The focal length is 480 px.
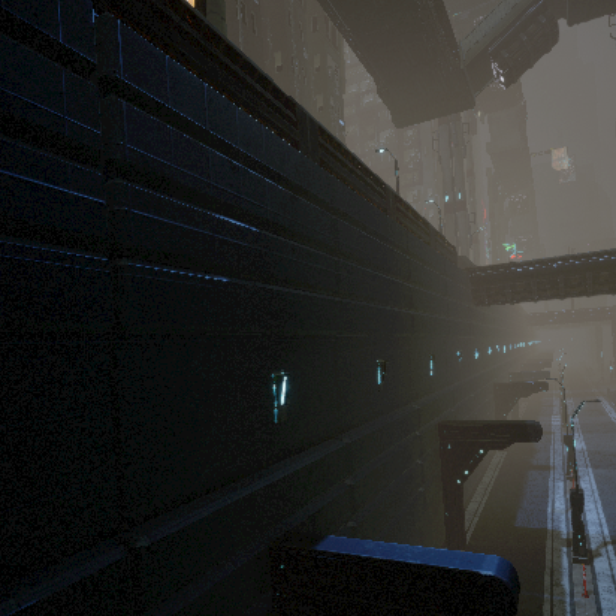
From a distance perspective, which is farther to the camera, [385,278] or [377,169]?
[377,169]

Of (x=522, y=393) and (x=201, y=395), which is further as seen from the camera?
(x=522, y=393)

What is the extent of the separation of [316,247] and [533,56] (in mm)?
31056

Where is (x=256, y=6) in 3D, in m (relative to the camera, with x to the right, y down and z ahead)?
(-2.90, -16.97, 29.18)

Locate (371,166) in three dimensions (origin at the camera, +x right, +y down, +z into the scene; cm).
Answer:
(945, -2043, 7267)

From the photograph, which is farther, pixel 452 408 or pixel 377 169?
pixel 377 169

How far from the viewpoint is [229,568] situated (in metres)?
6.45

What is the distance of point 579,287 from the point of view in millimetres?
25327

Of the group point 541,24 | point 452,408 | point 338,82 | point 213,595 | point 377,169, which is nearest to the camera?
point 213,595

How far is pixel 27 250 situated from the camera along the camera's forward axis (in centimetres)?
452

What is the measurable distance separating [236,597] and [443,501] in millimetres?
13197

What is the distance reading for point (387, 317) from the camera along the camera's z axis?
1369cm

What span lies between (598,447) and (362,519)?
2927cm

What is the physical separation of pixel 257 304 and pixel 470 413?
785 inches

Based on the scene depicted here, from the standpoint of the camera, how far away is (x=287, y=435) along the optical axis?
856 cm

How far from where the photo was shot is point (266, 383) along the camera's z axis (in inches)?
321

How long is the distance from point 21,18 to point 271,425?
6100mm

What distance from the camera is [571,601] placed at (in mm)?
13316

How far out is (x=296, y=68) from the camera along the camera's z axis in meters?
32.1

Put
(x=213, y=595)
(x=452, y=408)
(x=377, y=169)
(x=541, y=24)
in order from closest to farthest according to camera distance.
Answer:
(x=213, y=595) < (x=452, y=408) < (x=541, y=24) < (x=377, y=169)

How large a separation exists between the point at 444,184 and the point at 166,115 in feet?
153

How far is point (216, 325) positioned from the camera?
6788 millimetres

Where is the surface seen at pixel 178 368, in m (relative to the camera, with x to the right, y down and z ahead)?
(-1.71, 0.83, 6.33)
